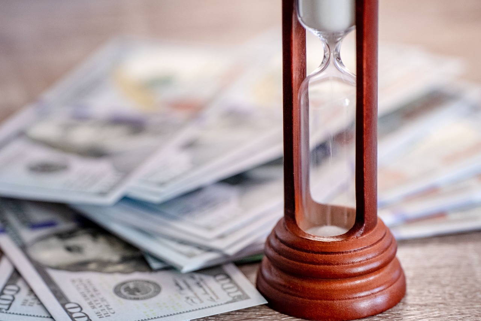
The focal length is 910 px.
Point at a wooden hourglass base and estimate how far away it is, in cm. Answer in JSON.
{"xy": [330, 274], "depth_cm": 24.8}
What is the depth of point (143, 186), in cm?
31.7
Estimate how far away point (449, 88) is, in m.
0.399
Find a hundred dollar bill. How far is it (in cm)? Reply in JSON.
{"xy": [268, 99], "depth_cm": 40.3}
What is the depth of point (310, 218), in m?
0.261
